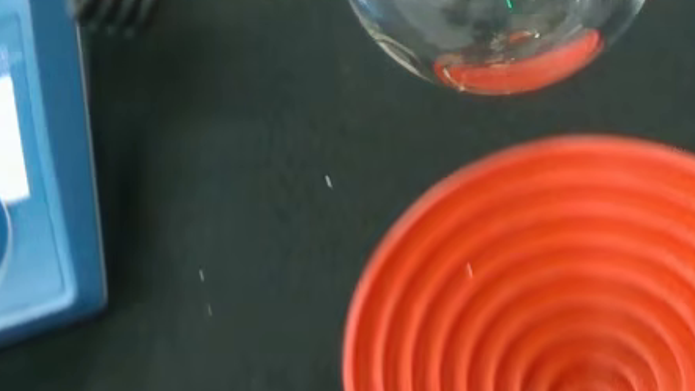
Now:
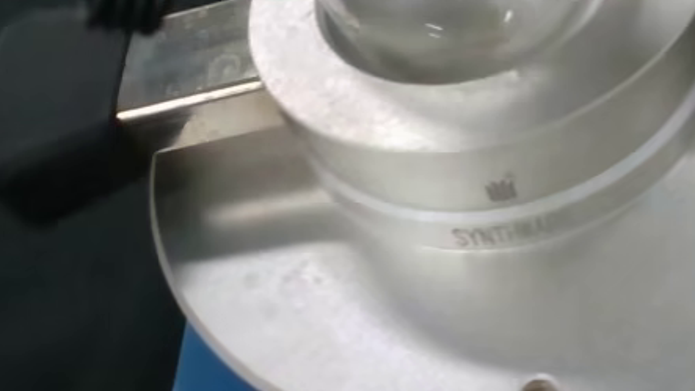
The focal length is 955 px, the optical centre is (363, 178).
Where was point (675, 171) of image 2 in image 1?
out of view
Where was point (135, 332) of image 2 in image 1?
out of view
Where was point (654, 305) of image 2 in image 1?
out of view
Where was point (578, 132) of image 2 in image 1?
out of view
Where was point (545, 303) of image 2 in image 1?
out of view
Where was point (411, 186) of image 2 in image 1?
out of view
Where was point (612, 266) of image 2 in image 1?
out of view
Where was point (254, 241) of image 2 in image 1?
out of view
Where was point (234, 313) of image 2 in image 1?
out of view
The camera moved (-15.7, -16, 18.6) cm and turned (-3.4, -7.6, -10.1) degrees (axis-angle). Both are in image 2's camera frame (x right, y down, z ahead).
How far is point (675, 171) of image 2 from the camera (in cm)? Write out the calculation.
Same point in image 1: out of view, so can't triangulate
Estimated depth ~ 15.5 cm
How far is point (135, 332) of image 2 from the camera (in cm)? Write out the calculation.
Same point in image 1: out of view, so can't triangulate
Estimated depth ~ 28.9 cm
